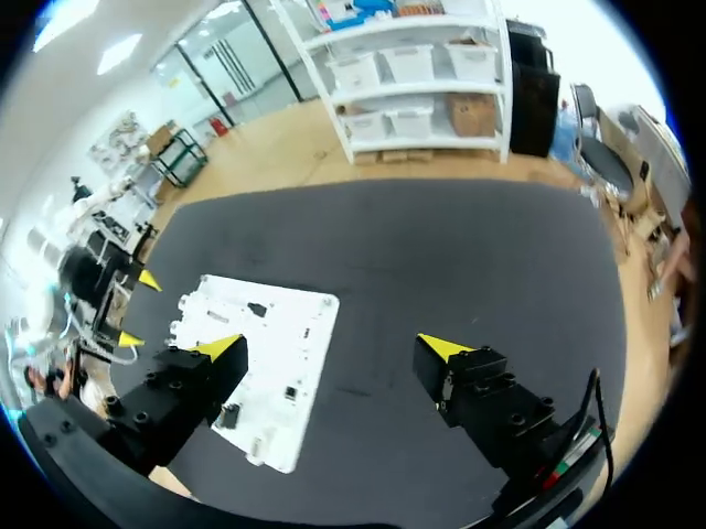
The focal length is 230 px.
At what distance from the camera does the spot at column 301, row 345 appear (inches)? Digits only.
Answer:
11.1
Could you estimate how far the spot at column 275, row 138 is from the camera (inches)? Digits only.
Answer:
87.6
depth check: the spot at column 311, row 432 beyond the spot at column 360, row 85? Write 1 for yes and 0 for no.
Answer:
0
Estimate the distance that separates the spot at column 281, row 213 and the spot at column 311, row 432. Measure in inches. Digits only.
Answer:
15.0
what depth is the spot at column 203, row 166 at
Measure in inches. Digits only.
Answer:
104.8
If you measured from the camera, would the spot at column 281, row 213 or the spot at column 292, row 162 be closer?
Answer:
spot at column 281, row 213
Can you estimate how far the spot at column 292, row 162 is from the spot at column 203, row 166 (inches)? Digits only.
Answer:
70.6
